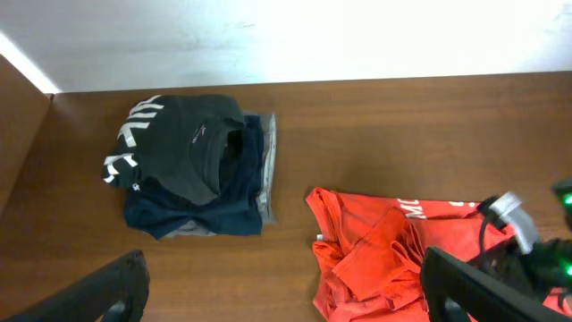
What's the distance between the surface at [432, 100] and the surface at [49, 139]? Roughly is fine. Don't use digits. Thirty-seven inches
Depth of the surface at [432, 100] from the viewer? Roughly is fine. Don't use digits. Twenty-nine inches
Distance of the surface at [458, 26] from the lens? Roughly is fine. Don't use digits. Twenty-five inches
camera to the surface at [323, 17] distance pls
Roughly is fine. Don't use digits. Twenty-four inches
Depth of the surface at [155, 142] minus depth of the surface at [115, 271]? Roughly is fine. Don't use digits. Sixteen inches
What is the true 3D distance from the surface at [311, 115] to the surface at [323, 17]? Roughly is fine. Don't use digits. Nine inches
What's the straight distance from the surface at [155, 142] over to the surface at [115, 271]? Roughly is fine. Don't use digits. Seventeen inches
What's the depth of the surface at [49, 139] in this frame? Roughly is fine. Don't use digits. Twenty-seven inches
